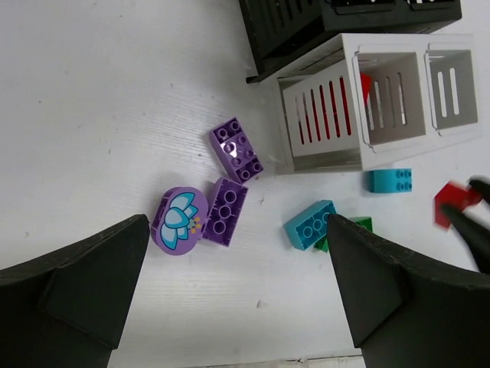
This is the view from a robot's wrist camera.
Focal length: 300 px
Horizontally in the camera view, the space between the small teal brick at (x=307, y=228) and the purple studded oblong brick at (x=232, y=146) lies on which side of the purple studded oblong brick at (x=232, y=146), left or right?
right
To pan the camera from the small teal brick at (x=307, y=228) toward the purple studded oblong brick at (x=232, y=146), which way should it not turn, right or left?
right
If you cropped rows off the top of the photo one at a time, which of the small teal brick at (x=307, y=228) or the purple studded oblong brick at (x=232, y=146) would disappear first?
the purple studded oblong brick
